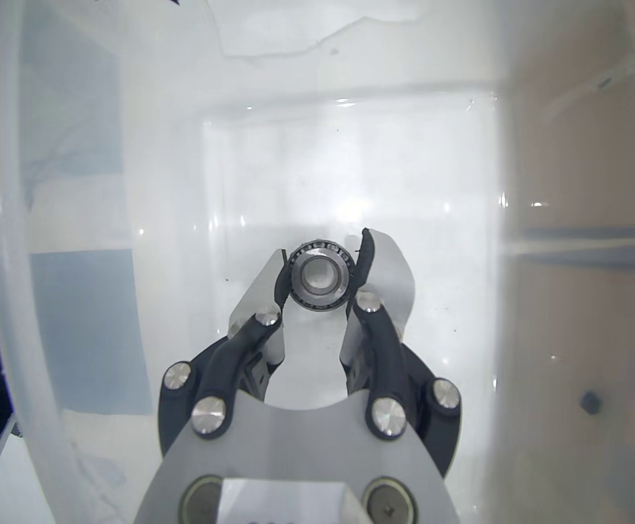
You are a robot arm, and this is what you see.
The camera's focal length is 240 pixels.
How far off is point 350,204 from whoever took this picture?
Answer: ~0.133 m
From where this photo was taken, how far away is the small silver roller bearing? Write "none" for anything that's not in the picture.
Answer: ~0.117 m
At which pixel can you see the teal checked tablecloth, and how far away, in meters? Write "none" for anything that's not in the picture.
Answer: none
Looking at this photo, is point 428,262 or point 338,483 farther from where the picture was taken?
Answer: point 428,262
